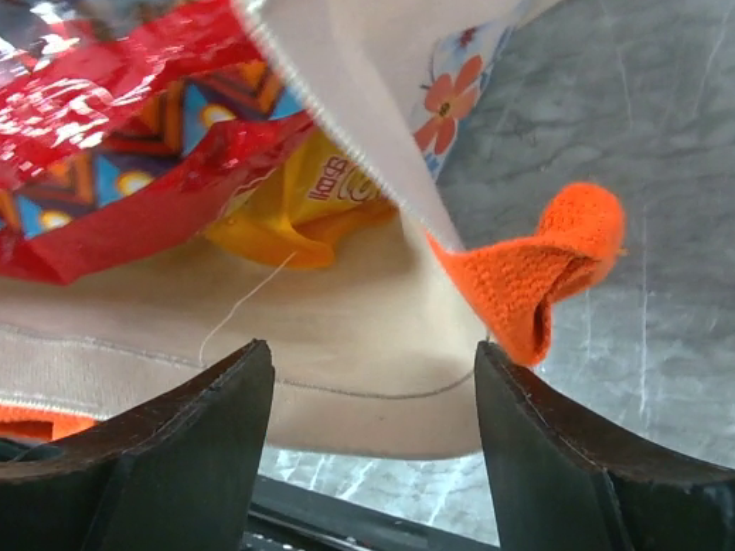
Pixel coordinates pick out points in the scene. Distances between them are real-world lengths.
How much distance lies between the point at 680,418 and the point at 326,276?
0.520 ft

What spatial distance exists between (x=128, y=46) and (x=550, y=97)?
16.9cm

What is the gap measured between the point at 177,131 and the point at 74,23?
0.124 ft

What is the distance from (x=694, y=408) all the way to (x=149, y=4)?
23.9 cm

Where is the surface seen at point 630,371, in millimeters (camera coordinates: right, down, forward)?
(112, 41, 230)

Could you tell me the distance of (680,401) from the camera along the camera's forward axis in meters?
0.221

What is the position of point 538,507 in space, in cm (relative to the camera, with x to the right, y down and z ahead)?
(2.7, 3.6, 8.5)

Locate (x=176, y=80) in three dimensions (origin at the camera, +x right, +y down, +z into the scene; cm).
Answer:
(-5.1, -5.3, 15.3)

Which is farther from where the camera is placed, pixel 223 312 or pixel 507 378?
pixel 223 312

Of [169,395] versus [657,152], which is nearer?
[169,395]

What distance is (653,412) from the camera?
22.6 centimetres

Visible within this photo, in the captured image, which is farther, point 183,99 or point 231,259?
point 231,259

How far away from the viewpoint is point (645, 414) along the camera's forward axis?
0.748 ft

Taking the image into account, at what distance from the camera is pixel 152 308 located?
20.8 centimetres

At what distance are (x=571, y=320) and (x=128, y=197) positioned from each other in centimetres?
18.2

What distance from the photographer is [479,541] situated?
0.886 feet

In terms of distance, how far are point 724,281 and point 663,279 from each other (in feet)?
0.072

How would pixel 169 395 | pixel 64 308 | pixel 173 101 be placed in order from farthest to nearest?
1. pixel 64 308
2. pixel 173 101
3. pixel 169 395

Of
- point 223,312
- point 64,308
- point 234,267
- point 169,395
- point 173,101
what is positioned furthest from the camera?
point 234,267

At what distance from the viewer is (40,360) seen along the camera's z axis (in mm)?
171

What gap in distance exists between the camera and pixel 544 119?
0.241 m

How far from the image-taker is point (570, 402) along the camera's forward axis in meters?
0.100

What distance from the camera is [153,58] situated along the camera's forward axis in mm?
150
